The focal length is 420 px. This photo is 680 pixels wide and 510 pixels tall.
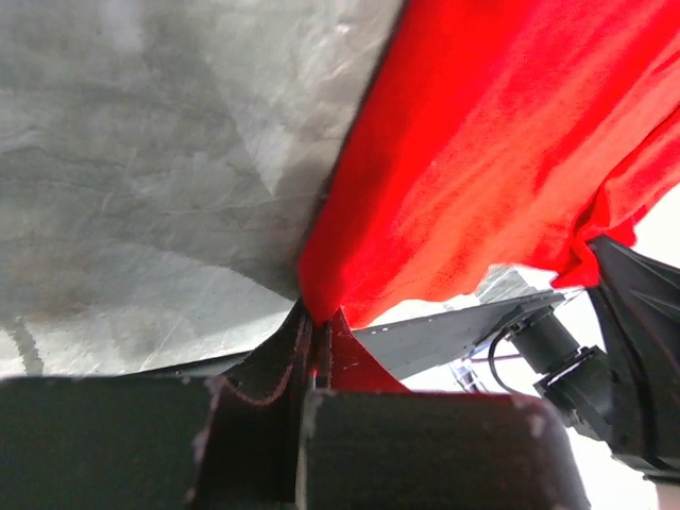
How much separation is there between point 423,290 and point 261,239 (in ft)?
0.353

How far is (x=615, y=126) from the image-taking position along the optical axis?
0.550ft

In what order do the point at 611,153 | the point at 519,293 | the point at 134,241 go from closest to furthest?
the point at 134,241, the point at 611,153, the point at 519,293

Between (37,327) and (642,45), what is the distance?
0.586 feet

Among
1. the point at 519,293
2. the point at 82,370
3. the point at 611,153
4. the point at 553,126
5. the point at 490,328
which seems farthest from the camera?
the point at 490,328

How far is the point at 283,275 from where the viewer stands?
0.129 meters

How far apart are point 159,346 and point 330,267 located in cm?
5.7

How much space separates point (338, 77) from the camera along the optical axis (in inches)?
3.06

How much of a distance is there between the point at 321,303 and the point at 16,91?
9.2 cm

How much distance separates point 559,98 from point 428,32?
7.2 cm

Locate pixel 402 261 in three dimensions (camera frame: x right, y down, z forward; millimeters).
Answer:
(24, 2, 156)

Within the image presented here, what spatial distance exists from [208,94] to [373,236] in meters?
0.058

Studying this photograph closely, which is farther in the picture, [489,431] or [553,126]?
[553,126]

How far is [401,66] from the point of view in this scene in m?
0.082

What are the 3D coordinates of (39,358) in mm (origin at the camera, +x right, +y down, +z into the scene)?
(-73, 25, 100)

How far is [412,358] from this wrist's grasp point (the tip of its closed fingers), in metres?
0.218

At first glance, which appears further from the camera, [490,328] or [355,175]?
[490,328]

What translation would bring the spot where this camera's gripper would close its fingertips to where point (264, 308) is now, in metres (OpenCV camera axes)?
(-0.019, 0.000, -0.009)

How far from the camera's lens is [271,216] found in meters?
0.102

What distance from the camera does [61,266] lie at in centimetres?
8.0

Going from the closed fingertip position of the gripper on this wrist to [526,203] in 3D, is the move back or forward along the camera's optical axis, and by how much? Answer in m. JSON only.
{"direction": "forward", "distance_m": 0.027}

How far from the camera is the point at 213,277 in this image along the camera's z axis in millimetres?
111

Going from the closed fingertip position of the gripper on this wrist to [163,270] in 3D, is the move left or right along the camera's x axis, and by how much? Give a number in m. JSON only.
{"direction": "left", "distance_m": 0.035}

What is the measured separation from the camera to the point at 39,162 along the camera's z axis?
62mm

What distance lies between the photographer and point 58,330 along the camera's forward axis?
0.096m

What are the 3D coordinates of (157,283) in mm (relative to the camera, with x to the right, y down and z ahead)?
(-44, 6, 100)

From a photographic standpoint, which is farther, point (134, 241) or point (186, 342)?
point (186, 342)
